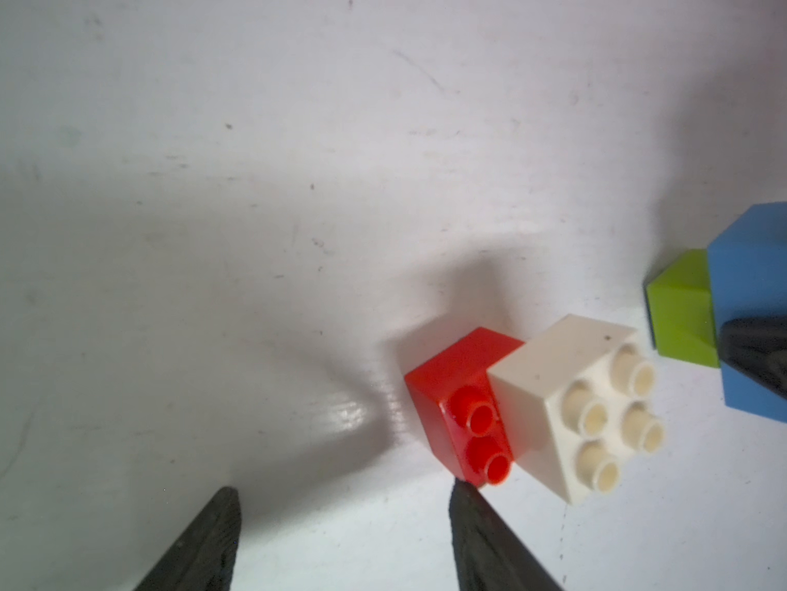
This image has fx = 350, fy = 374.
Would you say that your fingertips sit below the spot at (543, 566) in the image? Nope.
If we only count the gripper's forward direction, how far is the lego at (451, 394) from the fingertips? 0.2 inches along the approach axis.
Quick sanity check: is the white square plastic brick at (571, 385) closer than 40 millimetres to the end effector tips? Nope
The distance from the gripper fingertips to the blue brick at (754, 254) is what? Looks like 5.1 inches.
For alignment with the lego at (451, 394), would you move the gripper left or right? Right for the lego at (451, 394).
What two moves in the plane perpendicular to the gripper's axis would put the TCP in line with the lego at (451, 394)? It's 1.0 inches to the right and 1.2 inches up.
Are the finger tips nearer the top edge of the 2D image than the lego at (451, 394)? Nope.
